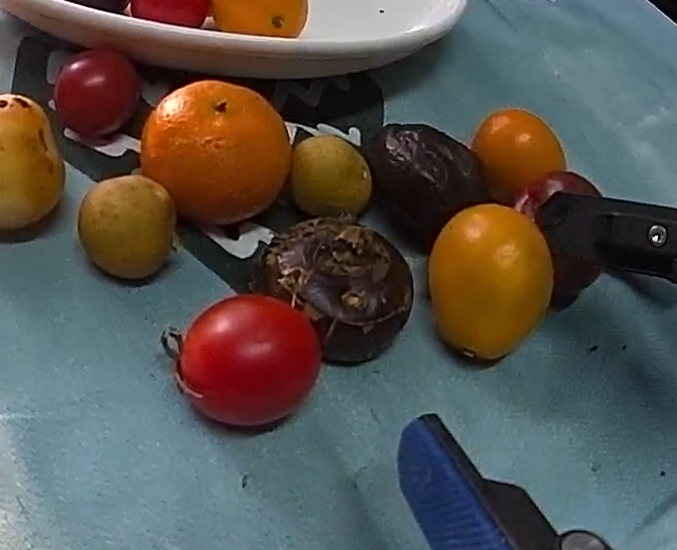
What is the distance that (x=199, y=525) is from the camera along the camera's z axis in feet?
0.41

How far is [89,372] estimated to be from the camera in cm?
14.0

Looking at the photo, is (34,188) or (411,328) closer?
(34,188)

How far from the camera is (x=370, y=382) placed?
0.533 ft

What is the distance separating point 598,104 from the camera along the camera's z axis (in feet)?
1.01

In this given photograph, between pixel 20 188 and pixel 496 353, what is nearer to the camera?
pixel 20 188

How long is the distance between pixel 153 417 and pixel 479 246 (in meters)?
0.09

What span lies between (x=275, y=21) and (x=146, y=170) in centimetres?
8.5

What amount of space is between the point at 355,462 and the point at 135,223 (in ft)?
0.27

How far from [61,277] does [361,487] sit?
0.10m

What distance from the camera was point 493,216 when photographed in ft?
0.56

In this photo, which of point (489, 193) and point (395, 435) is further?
point (489, 193)

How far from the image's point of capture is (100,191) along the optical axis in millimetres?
150

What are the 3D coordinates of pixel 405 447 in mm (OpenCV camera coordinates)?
(14, 34, 119)

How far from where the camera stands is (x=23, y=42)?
20.5 centimetres

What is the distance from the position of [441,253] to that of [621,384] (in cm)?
7.8

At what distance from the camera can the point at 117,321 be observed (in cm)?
15.2

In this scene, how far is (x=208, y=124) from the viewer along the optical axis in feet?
0.54

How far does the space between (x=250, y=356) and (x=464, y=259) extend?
0.218 ft

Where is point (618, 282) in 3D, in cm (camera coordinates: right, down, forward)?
(10.6, 0.4, 21.6)

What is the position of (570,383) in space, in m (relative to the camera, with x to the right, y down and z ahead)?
(0.073, 0.033, 0.180)

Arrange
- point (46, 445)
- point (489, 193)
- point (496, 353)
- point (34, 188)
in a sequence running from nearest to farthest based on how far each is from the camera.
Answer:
1. point (46, 445)
2. point (34, 188)
3. point (496, 353)
4. point (489, 193)

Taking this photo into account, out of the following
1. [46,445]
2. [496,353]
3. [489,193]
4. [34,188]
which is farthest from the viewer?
[489,193]
